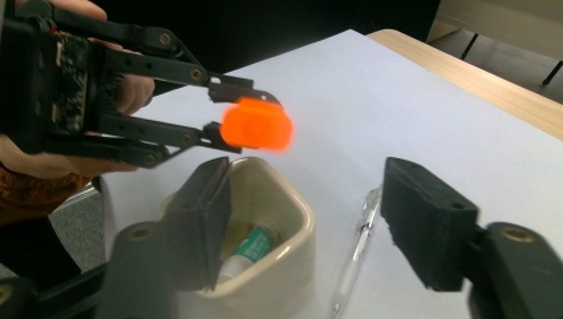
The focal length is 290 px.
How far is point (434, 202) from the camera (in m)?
0.07
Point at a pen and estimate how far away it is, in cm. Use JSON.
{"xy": [367, 225], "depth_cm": 27.3}
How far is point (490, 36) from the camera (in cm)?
131.0
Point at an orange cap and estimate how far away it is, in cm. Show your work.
Location: (256, 126)
Edge pixels: (223, 119), (292, 129)
Size in the image = sqrt((292 - 223)^2 + (129 - 119)^2) = 70 px
Actual size: about 3.6 cm
Depth = focal length * actual size / size in the image = 290 * 3.6 / 70 = 14.9 cm
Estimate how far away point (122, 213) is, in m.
0.32
